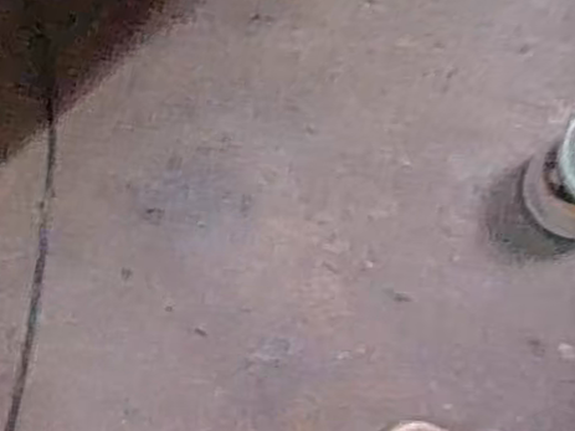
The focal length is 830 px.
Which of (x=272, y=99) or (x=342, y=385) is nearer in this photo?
(x=342, y=385)

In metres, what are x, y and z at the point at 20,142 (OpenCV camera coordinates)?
(-0.263, -0.073, 0.795)

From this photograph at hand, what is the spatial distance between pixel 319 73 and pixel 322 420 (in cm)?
34.6

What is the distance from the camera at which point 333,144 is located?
2.762ft

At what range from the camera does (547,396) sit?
2.511 feet

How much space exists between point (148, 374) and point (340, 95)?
33.9 cm

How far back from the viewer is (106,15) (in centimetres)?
84.0

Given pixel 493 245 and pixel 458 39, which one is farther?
pixel 458 39

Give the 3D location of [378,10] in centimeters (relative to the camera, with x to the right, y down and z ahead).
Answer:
(8.9, -20.8, 88.8)

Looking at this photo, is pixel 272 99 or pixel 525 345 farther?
pixel 272 99

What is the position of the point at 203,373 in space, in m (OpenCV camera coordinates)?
(-0.080, 0.149, 0.772)

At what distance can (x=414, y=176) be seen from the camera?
0.822m

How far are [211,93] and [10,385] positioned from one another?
0.350m

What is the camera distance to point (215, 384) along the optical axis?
0.769m

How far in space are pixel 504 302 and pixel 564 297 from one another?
53 millimetres

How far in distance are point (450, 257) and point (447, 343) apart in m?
0.079

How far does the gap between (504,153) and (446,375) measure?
216mm

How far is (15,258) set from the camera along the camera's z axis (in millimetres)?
773

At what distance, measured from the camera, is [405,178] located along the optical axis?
82.2cm

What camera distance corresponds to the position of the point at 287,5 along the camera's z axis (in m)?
0.879

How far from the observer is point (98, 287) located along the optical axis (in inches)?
30.86
